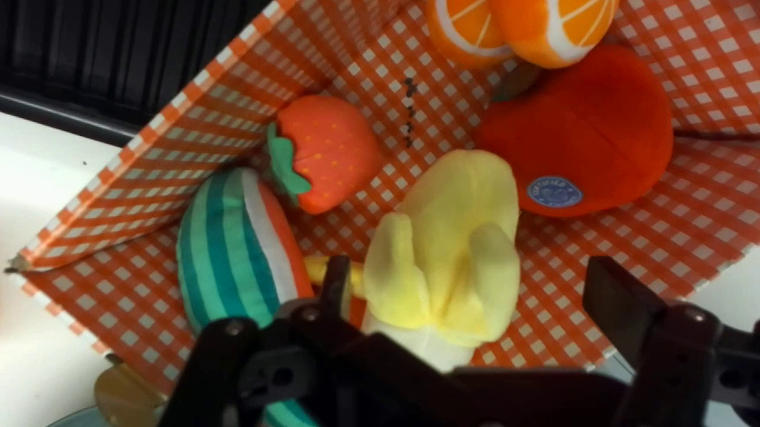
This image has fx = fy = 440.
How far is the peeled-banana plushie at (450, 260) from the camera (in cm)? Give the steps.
Physical span ≈ 5.9 cm
Edges: (366, 259), (519, 261)
Span in the image = √((519 - 366)² + (261 - 259)²) = 153 px
Depth = focal length · physical span / span in the image = 440 · 5.9 / 153 = 17.0 cm
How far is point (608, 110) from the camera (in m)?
0.17
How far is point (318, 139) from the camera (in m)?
0.19
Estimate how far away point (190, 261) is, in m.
0.18
